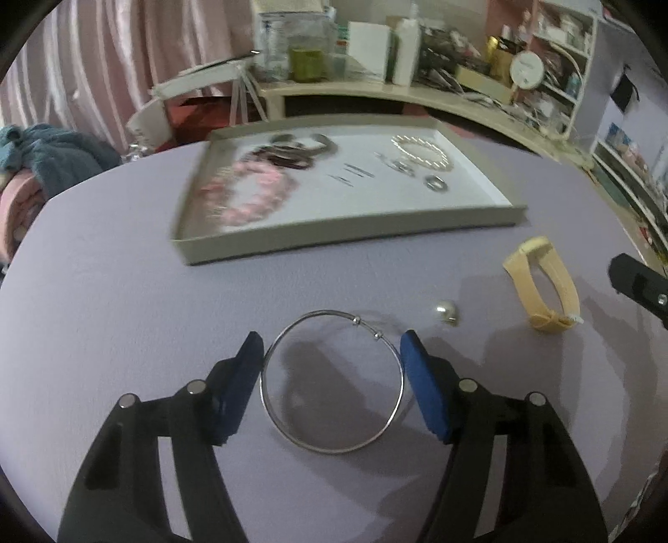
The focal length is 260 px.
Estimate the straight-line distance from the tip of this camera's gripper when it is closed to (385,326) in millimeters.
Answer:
34

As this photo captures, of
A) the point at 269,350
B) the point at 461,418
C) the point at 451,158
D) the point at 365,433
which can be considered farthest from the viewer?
the point at 451,158

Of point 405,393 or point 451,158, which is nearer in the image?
point 405,393

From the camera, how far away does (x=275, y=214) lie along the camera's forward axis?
0.640 ft

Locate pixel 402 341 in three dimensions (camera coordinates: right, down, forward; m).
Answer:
(0.033, 0.032, 0.116)

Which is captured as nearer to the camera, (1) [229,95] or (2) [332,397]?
(2) [332,397]

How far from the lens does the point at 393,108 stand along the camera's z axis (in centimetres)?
61.5

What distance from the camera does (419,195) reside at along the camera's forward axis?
0.219 metres

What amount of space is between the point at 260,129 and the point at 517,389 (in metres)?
0.350

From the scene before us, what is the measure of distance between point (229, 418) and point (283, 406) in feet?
0.172

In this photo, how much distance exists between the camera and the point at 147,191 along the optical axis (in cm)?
22.5

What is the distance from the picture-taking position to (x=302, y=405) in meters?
0.117

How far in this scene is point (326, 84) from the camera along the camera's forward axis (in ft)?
1.698

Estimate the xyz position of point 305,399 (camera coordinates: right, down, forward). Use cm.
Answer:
(-1.4, 6.4, 11.9)

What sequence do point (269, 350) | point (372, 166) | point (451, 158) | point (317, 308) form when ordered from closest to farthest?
1. point (269, 350)
2. point (317, 308)
3. point (372, 166)
4. point (451, 158)

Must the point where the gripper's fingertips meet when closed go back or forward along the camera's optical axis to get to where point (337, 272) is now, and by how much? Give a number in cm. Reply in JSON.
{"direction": "forward", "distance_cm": 3.6}

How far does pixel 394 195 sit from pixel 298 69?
0.529 metres

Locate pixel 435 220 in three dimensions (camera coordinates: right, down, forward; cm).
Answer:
(7.6, -3.9, 17.7)

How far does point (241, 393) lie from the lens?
3.25 inches

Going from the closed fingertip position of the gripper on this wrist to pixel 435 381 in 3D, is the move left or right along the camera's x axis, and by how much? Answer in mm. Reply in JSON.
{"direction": "right", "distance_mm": 35}

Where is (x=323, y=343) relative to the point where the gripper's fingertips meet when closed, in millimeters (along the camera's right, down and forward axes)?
(-5, 4, 7)

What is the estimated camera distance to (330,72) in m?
0.531

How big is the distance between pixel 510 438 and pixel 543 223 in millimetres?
267

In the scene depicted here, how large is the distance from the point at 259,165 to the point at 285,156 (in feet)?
0.096

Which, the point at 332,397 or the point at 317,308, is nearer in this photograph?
the point at 332,397

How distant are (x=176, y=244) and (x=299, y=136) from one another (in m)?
0.207

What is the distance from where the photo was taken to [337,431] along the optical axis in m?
0.110
